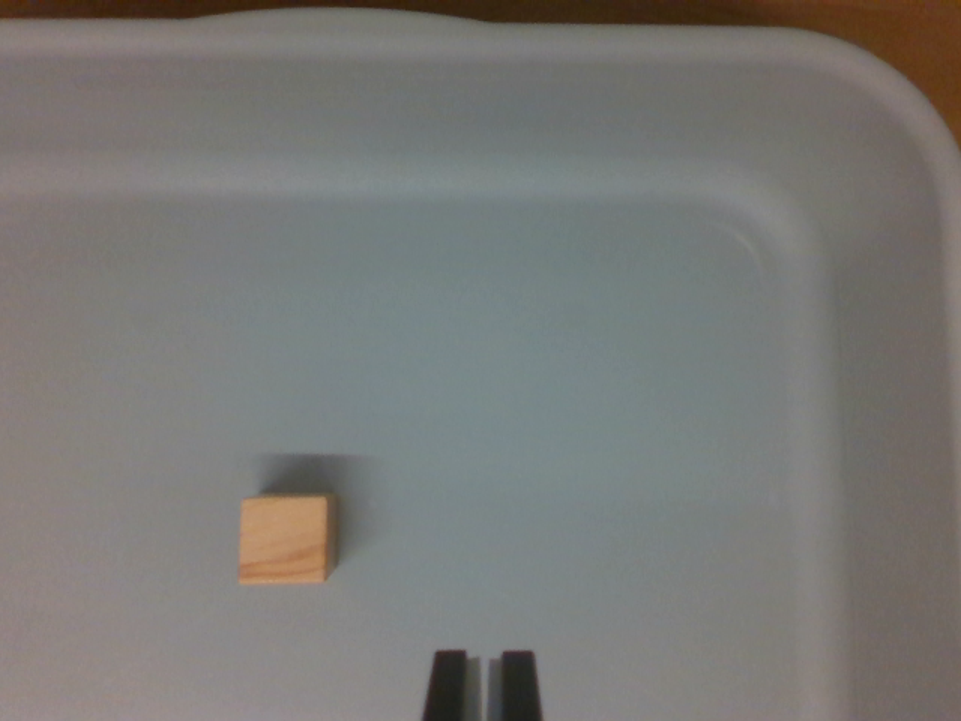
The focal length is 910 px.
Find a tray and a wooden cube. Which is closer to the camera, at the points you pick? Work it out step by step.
Tray: pixel (841, 301), depth ≈ 52.5 cm
Wooden cube: pixel (286, 541), depth ≈ 47.3 cm
Depths: 47.3 < 52.5
Closer to the camera: wooden cube
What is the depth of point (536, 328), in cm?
53.3
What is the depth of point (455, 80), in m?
0.458
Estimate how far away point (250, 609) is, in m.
0.511
